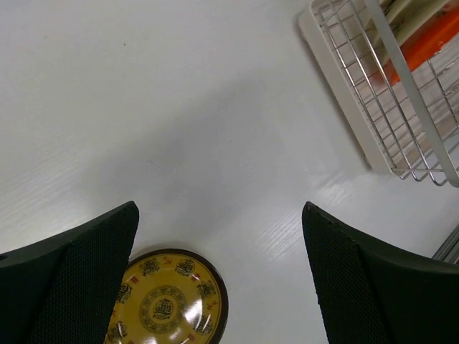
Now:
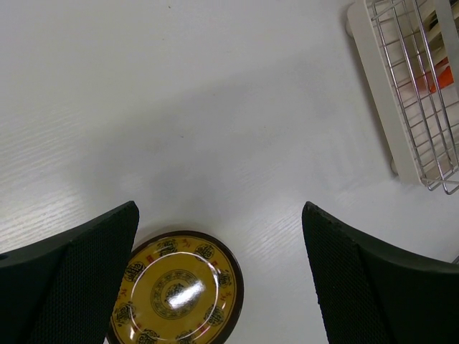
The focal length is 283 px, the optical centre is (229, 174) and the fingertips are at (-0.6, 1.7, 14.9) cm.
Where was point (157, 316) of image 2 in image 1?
[148, 331]
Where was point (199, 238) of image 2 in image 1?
[179, 254]
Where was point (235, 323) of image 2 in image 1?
[223, 331]
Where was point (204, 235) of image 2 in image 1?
[184, 251]
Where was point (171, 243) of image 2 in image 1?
[152, 262]
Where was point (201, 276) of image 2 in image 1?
[185, 289]
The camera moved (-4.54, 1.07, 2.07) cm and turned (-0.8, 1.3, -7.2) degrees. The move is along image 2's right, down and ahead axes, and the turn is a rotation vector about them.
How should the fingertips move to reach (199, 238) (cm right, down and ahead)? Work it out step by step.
Match in image 1: (179, 254)
Lens distortion: small
Corrected for the turn = (179, 254) rotated by (0.8, -1.3, 7.2) degrees = (163, 243)
Shift in x = 163 - 199 = -36 px
Pixels from centre = 163 - 229 = -66 px
Depth = (focal length × move right - pixels from centre × move ahead) / shift = (283 × (-4.54) - (-66) × 2.07) / (-36) = (-1284.82 - (-136.62)) / (-36) = -1148.2 / (-36) = 31.9 cm
Right of the camera = (x - centre x) × depth / focal length = (199 - 229) × 31.9 / 283 = -3.4 cm
Down from the camera = (y - centre y) × depth / focal length = (238 - 174) × 31.9 / 283 = 7.2 cm
Offset = (right, down, depth) - fingertips = (-3.4, 7.2, 31.9) - (-0.6, 1.7, 14.9) = (-2.8, 5.5, 17.0) cm
Is that point where the fingertips would close? no
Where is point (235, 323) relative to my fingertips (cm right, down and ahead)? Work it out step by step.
Match in image 1: (223, 331)
Lens distortion: small
Corrected for the turn = (223, 331) rotated by (0.8, -1.3, 7.2) degrees = (197, 324)
Shift in x = 197 - 235 = -38 px
Pixels from centre = 197 - 229 = -32 px
Depth = (focal length × move right - pixels from centre × move ahead) / shift = (283 × (-4.54) - (-32) × 2.07) / (-38) = (-1284.82 - (-66.24)) / (-38) = -1218.58 / (-38) = 32.1 cm
Right of the camera ≈ 0.7 cm
Down from the camera ≈ 17.1 cm
Offset = (right, down, depth) - fingertips = (0.7, 17.1, 32.1) - (-0.6, 1.7, 14.9) = (1.3, 15.4, 17.2) cm
Is that point where the fingertips would close? no
